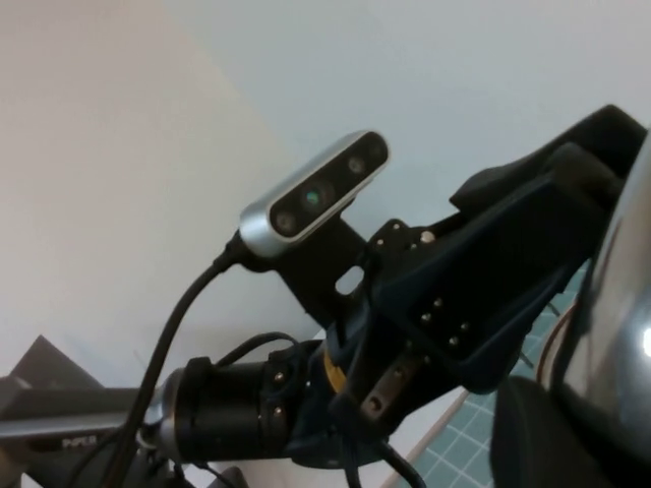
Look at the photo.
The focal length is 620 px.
Input: Camera distance of pixel x=519, y=313, in mm? No need to be exact.
Output: ~188 mm.
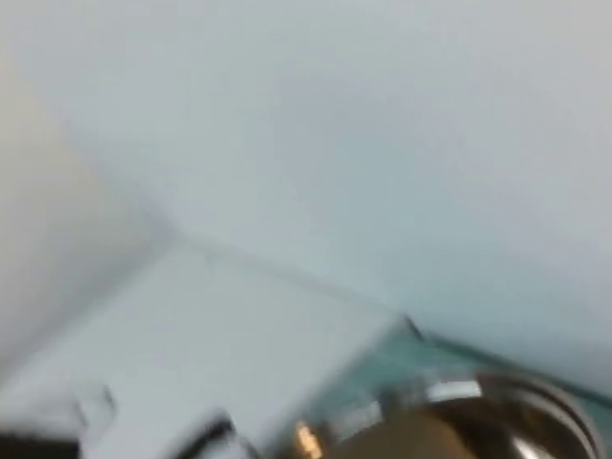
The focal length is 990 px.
Input: Camera distance of pixel x=265, y=60, in mm? No need to be exact.
Output: ~650 mm.
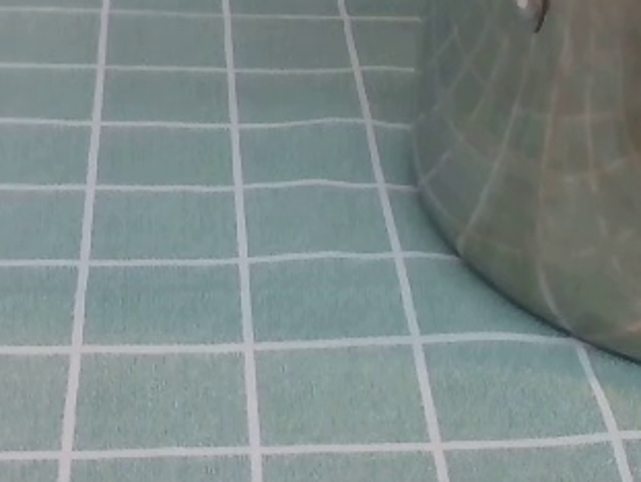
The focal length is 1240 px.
Input: Camera distance of pixel x=205, y=211, in mm? No need to be exact.
Output: ~422 mm.
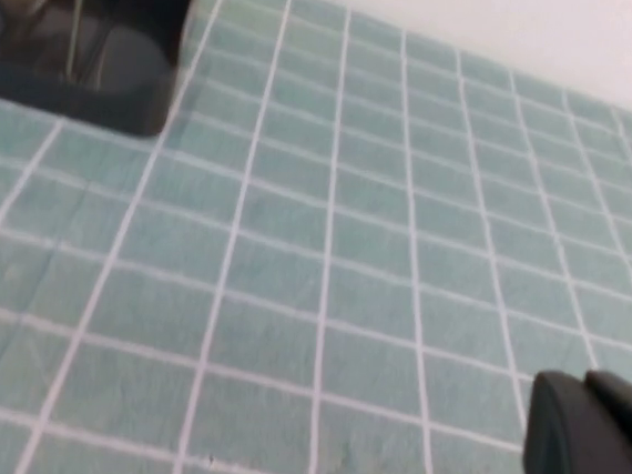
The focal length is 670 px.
Input: Camera distance of pixel x=133, y=470, in mm? No need to be exact.
Output: ~229 mm.
